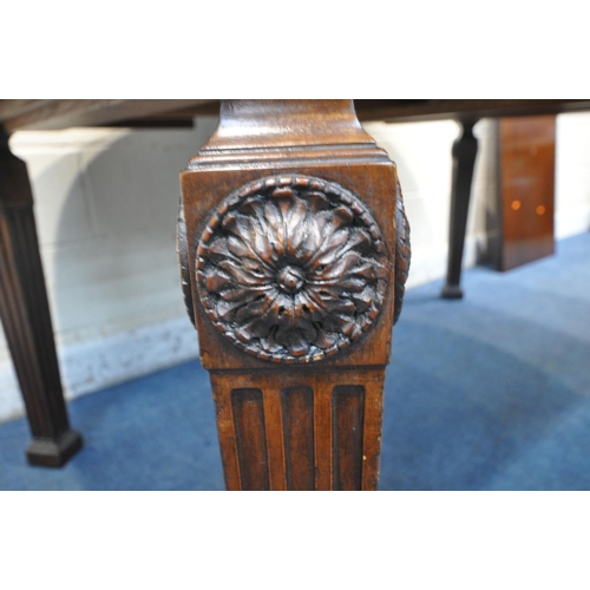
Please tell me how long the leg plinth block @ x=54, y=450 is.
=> 0.09 m
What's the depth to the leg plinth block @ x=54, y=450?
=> 1.22 m
